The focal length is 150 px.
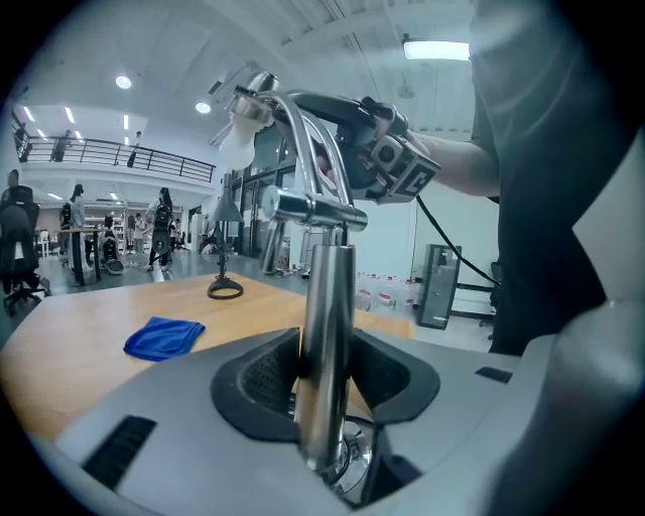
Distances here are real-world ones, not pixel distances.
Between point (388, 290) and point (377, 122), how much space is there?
8.307 ft

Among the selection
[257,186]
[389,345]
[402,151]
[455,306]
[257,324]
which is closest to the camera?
[389,345]

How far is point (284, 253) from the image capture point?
10.582 ft

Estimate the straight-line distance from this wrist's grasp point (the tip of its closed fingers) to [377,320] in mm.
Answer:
385

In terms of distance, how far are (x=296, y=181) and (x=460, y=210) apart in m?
3.119

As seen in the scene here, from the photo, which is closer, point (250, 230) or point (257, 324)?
point (257, 324)

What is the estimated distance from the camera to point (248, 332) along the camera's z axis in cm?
33.0

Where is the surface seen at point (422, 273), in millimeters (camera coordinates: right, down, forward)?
(1610, 283, 2220)

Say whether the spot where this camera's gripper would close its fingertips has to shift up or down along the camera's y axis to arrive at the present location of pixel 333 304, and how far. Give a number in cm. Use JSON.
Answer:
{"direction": "up", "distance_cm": 2.5}

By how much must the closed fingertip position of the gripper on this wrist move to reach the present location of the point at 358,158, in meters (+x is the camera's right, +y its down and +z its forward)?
(0.033, -0.170, 0.051)

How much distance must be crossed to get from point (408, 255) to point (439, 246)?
24.73 inches

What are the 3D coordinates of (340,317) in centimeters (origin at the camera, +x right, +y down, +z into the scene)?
(1.0, 3.6, 8.6)

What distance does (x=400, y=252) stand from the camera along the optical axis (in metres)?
2.306

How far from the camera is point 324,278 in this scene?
87mm

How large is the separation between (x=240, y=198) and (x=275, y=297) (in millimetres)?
4876

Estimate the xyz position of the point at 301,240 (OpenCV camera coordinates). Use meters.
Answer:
(-0.440, -0.321, 3.030)

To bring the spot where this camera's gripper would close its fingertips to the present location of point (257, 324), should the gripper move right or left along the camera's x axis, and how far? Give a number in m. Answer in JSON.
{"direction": "left", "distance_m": 0.186}

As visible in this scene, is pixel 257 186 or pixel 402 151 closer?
pixel 402 151

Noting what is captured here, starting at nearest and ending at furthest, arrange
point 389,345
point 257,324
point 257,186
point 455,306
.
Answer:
point 389,345, point 257,324, point 455,306, point 257,186

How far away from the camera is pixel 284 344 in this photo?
85 millimetres

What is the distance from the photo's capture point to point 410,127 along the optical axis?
1835 mm

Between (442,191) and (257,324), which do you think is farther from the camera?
(442,191)

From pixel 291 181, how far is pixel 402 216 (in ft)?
8.706

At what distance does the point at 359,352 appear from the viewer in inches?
3.50

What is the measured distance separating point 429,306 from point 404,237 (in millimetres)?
1120

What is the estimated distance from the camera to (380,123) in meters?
0.131

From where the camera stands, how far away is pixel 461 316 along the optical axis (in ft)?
6.173
